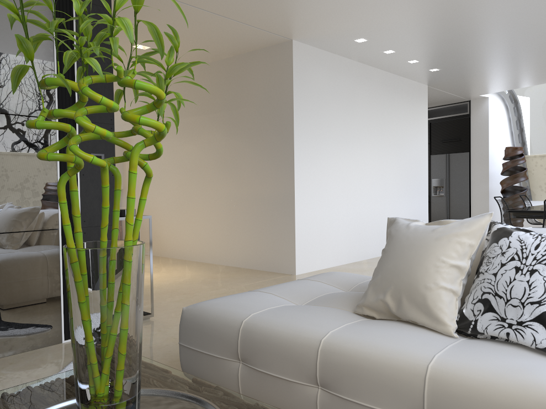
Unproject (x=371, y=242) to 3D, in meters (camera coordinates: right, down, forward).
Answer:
(1.50, 0.57, 7.43)

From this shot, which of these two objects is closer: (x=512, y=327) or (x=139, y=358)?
(x=139, y=358)

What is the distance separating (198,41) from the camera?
5983 millimetres

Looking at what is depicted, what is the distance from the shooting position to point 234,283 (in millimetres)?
5630

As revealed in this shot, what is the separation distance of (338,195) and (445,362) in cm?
510

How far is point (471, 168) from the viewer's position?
10.5 metres

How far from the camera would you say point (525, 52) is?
22.1 feet

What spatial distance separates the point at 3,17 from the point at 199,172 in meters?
4.20

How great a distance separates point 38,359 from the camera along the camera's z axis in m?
3.15

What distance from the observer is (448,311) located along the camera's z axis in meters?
1.97

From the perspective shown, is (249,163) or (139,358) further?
(249,163)

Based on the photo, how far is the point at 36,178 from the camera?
10.9ft

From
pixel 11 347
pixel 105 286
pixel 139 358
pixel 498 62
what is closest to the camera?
pixel 105 286

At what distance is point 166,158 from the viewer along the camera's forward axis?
7.78 metres

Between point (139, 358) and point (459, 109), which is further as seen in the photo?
point (459, 109)

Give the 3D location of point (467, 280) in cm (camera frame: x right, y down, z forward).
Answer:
(83, 33, 210)

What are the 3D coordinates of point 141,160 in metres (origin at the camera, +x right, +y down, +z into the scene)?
(-0.35, -0.12, 1.30)

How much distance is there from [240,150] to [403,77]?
3.30 metres

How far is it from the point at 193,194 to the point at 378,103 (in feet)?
10.3

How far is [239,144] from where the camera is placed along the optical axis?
666cm

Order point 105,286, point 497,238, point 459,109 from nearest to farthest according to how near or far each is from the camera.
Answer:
point 105,286
point 497,238
point 459,109

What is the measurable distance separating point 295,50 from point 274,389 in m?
4.75

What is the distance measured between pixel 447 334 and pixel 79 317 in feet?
4.62
